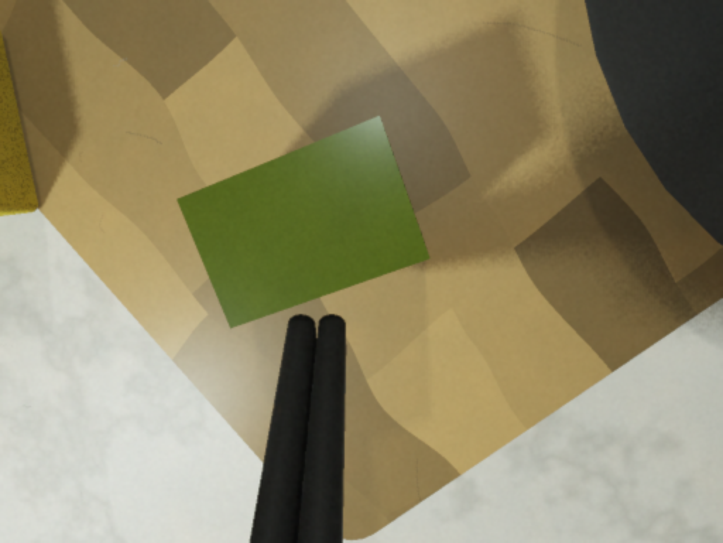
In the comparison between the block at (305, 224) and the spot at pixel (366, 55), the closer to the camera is the block at (305, 224).
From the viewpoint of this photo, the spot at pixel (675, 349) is 5.9 in away.
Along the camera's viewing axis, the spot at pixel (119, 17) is 6.0 in out.
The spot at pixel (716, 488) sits 6.1 in from the camera.
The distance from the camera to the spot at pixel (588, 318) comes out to 5.9 in.
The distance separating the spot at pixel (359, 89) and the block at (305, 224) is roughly 2.5 in.
